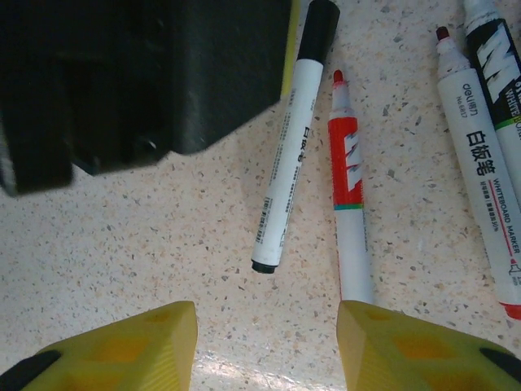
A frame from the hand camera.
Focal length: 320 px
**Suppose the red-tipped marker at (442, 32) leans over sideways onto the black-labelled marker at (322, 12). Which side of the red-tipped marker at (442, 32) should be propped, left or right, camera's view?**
left

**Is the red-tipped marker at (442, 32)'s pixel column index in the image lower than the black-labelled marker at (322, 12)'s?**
no

